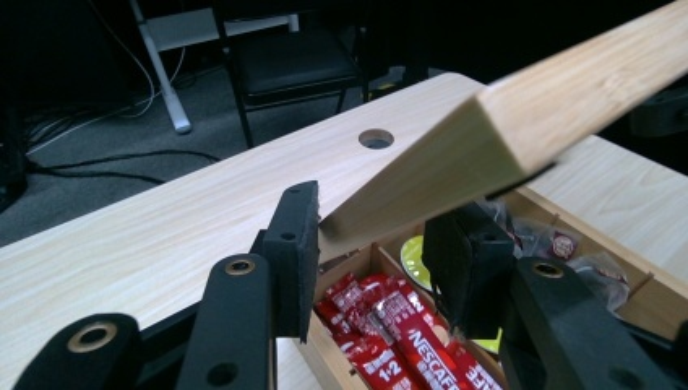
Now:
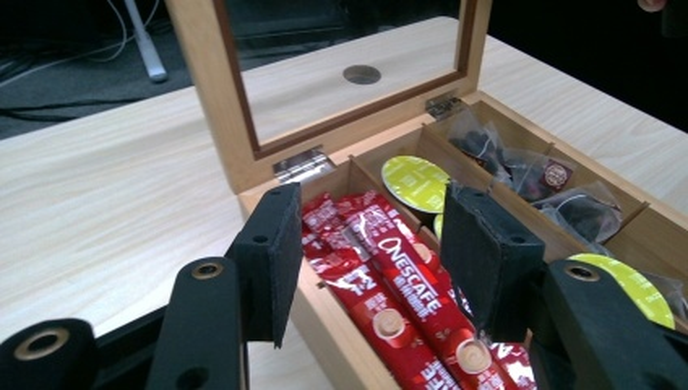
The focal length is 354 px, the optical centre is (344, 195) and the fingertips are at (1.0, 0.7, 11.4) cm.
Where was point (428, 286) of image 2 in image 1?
[447, 372]
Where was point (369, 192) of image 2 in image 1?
[390, 278]
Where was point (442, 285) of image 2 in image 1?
[460, 370]
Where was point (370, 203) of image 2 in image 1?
[392, 290]
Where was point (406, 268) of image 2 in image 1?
[427, 354]
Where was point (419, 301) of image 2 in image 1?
[440, 386]
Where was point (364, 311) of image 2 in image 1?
out of view
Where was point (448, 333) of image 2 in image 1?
out of view
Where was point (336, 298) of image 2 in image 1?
[367, 383]
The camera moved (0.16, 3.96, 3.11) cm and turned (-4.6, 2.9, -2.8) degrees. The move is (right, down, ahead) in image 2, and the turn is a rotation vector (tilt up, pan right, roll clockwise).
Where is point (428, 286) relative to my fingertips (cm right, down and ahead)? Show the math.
Same point in image 1: (447, 372)
Lens distortion: small
Without the rotation = (447, 372) rotated by (4.6, -2.9, 2.8) degrees = (417, 340)
Parallax in y = 340 - 286 = 54 px
Pixels from centre = 340 - 195 = 145 px
Depth = (focal length × move down - pixels from centre × move ahead) / parallax = (354 × 3.96 - 145 × 3.11) / 54 = (1401.84 - 450.95) / 54 = 950.89 / 54 = 17.6 cm
Right of the camera = (x - centre x) × depth / focal length = (428 - 344) × 17.6 / 354 = 4.2 cm
Down from the camera = (y - centre y) × depth / focal length = (286 - 195) × 17.6 / 354 = 4.5 cm
Offset = (right, down, depth) - fingertips = (4.2, 4.5, 17.6) - (1.0, 0.7, 11.4) = (3.2, 3.8, 6.2) cm
Is that point where the fingertips would close? no
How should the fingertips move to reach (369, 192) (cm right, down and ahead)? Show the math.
Same point in image 1: (390, 278)
Lens distortion: small
Without the rotation = (390, 278) rotated by (4.6, -2.9, 2.8) degrees = (368, 250)
Parallax in y = 250 - 192 = 58 px
Pixels from centre = 250 - 195 = 55 px
Depth = (focal length × move down - pixels from centre × move ahead) / parallax = (354 × 3.96 - 55 × 3.11) / 58 = (1401.84 - 171.05) / 58 = 1230.79 / 58 = 21.2 cm
Right of the camera = (x - centre x) × depth / focal length = (369 - 344) × 21.2 / 354 = 1.5 cm
Down from the camera = (y - centre y) × depth / focal length = (192 - 195) × 21.2 / 354 = -0.2 cm
Offset = (right, down, depth) - fingertips = (1.5, -0.2, 21.2) - (1.0, 0.7, 11.4) = (0.5, -0.9, 9.8) cm
Is that point where the fingertips would close? no
